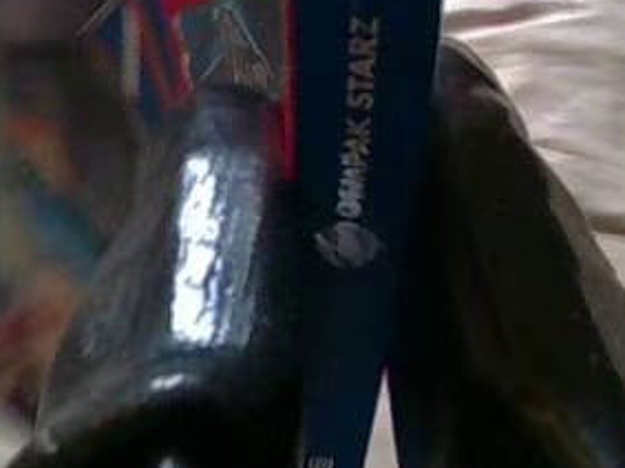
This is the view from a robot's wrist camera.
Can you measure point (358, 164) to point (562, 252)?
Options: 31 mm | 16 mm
16 mm
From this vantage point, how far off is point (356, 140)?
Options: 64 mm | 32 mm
64 mm
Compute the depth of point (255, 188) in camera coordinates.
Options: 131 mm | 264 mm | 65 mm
65 mm
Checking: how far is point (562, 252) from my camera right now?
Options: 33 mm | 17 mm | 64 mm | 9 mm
64 mm
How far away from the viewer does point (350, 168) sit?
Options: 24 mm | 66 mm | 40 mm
66 mm
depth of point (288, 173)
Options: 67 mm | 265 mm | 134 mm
67 mm
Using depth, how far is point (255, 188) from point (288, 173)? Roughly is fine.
3 mm.
